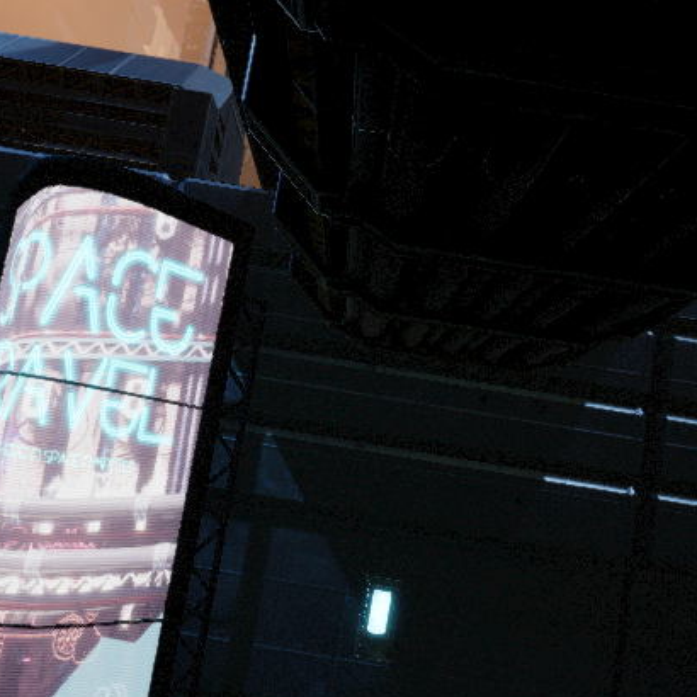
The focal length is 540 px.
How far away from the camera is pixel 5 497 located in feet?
20.1

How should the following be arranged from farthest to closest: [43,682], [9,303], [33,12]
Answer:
[33,12] → [9,303] → [43,682]

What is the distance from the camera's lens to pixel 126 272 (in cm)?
648

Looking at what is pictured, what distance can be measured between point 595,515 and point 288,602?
3632 millimetres

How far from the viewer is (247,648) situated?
5827 millimetres

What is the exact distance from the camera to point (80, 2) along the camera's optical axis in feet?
100

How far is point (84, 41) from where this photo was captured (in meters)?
31.6

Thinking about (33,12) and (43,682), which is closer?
(43,682)

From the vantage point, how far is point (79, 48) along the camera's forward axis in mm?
8156

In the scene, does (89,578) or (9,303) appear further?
(9,303)

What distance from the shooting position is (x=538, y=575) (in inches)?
238

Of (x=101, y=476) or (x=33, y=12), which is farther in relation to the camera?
(x=33, y=12)

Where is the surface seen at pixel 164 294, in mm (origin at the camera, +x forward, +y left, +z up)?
(6434, 2155, 591)

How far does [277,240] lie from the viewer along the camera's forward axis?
6593 millimetres

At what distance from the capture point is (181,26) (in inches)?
1333

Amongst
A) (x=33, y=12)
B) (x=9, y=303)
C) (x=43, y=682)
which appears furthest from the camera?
(x=33, y=12)

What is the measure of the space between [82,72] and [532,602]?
8.66 m

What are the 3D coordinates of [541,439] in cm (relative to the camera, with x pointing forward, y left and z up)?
(617, -221, -107)

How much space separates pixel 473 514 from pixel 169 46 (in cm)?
5645

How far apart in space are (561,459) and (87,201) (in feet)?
20.7

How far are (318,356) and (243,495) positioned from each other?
182 cm

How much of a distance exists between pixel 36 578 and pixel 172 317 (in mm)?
3377

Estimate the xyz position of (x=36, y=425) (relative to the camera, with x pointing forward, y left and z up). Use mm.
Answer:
(6093, 3547, -902)
